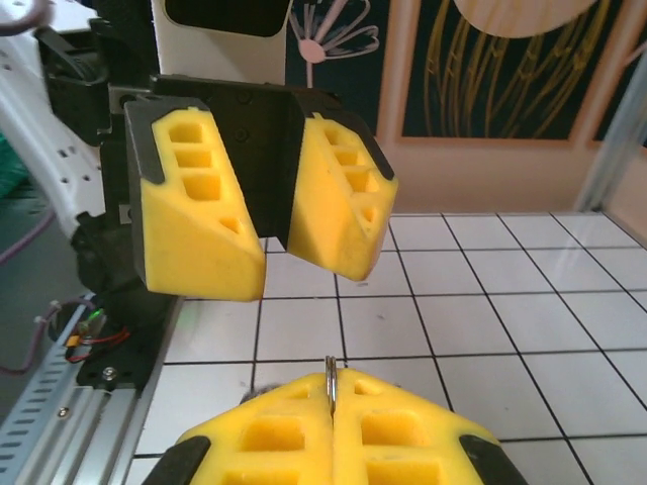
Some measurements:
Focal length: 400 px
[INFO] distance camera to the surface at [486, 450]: 59 millimeters
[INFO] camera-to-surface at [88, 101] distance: 235 millimeters
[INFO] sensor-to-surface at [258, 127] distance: 157 millimeters
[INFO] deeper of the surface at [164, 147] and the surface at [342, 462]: The surface at [164, 147]
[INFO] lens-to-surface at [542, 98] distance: 667 millimeters
